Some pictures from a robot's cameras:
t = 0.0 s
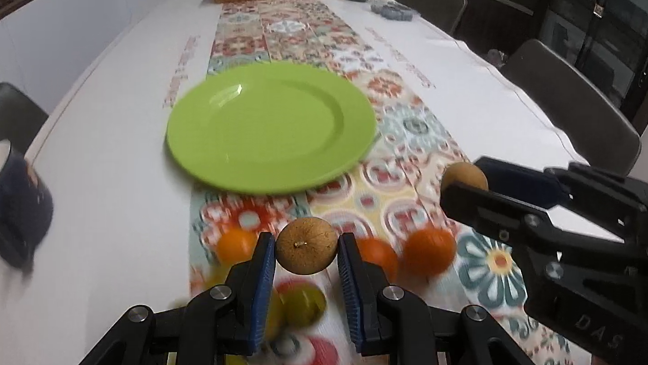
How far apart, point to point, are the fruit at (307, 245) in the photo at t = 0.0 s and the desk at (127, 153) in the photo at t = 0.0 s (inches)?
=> Straight-line distance, the fruit at (307, 245) in the photo at t = 0.0 s to the desk at (127, 153) in the photo at t = 0.0 s: 10.1 in.
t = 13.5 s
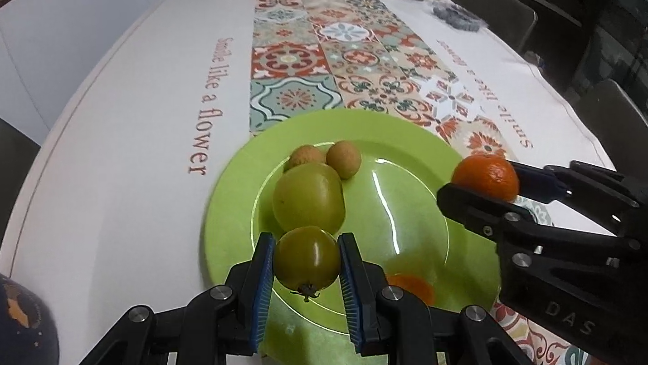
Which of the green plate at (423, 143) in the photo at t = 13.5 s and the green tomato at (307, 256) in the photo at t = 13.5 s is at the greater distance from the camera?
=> Checking the green plate at (423, 143) in the photo at t = 13.5 s against the green tomato at (307, 256) in the photo at t = 13.5 s, the farther from the camera turns out to be the green plate.
